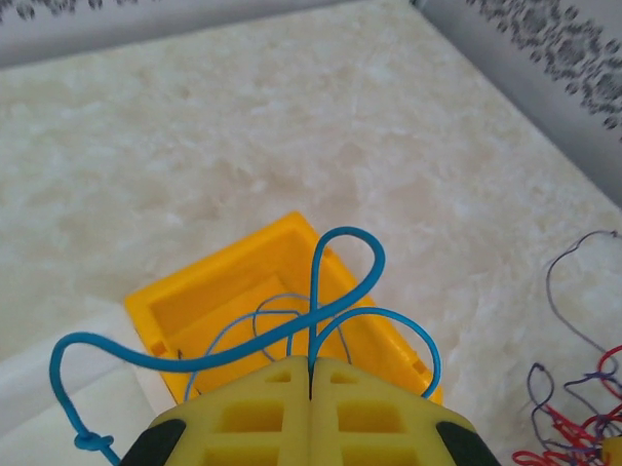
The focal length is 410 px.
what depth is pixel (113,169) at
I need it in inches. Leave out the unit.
13.4
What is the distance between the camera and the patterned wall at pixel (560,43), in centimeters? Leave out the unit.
46.9
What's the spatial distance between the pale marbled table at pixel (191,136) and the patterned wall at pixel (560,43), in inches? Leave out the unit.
17.1
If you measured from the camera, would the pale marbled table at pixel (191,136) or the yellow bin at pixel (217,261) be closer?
yellow bin
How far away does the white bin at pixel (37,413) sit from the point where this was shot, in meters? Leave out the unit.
0.242
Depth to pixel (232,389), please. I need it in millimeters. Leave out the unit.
75
